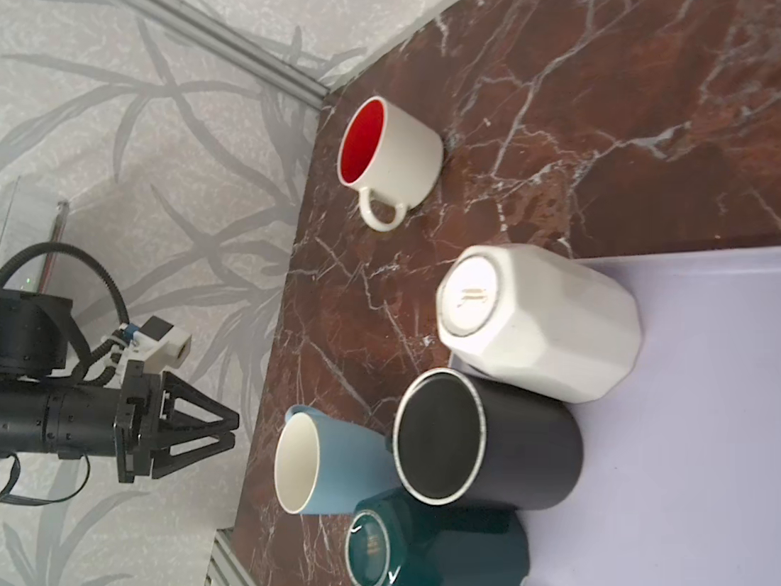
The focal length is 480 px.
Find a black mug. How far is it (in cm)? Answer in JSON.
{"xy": [487, 440], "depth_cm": 26.5}
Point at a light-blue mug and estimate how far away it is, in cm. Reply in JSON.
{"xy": [335, 463], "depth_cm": 40.2}
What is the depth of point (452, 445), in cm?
28.6
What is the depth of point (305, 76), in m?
0.809
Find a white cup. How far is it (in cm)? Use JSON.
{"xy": [392, 147], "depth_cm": 46.3}
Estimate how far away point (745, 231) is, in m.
0.266
